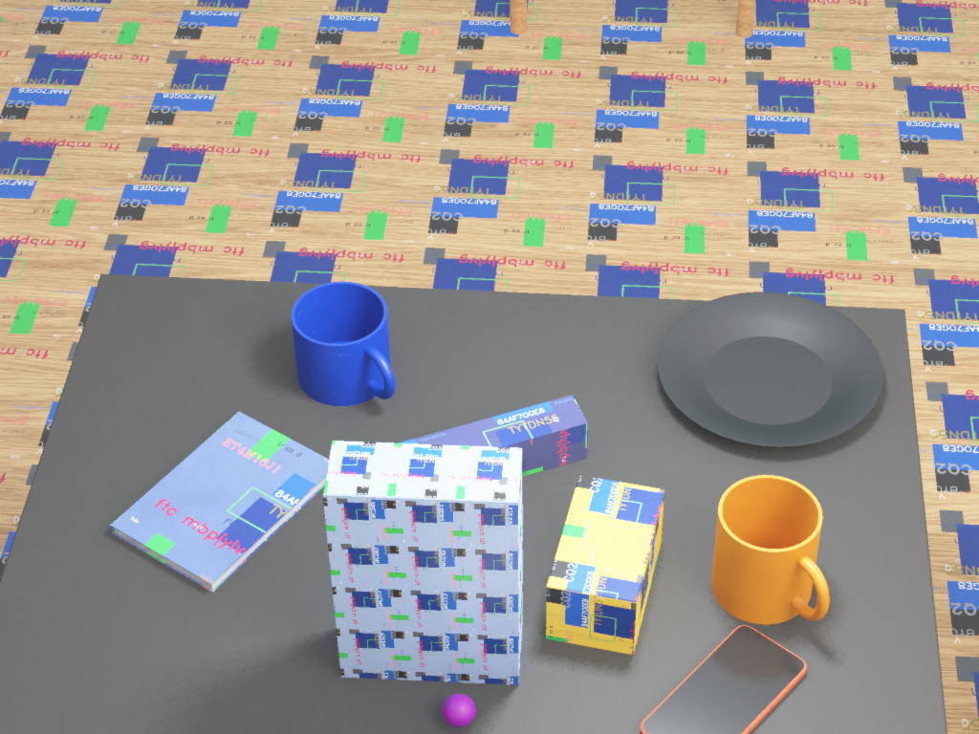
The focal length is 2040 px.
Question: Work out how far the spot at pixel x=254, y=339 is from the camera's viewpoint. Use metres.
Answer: around 1.97 meters

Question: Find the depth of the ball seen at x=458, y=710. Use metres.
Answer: around 1.62 meters

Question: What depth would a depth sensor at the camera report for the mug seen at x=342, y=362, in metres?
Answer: around 1.86 meters

